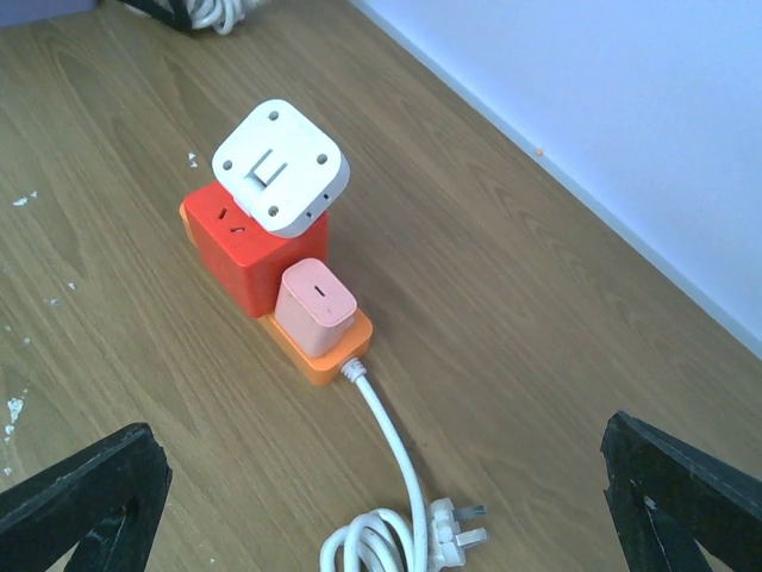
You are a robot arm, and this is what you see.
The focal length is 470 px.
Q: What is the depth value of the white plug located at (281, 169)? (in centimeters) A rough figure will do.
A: Somewhere near 24cm.
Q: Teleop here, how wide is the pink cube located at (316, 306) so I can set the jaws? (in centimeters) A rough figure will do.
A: I'd put it at 5cm.
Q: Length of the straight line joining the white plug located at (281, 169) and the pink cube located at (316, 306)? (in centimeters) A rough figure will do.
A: Just about 7cm.
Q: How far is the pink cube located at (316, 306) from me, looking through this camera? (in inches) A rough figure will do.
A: Roughly 10in from the viewpoint.
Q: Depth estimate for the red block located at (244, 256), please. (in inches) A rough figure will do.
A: The camera is 9in from the red block located at (244, 256).
